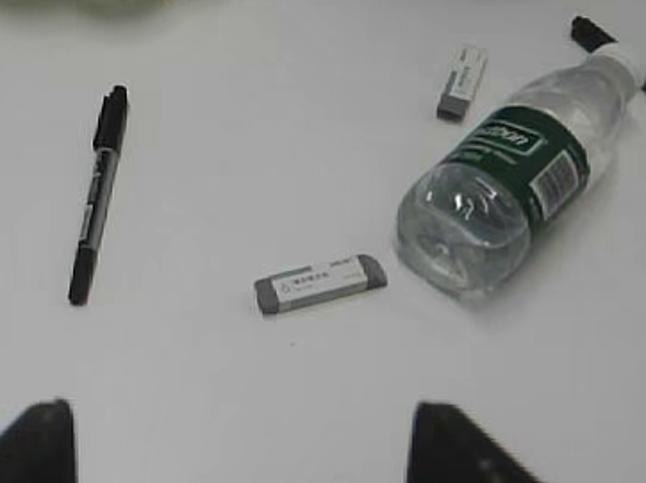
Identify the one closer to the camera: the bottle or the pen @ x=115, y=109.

the bottle

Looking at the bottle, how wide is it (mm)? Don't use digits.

fifty-two millimetres

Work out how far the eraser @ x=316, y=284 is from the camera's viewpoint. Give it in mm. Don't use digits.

four hundred fifteen millimetres

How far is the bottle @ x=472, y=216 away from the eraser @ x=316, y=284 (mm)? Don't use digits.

seventy-eight millimetres

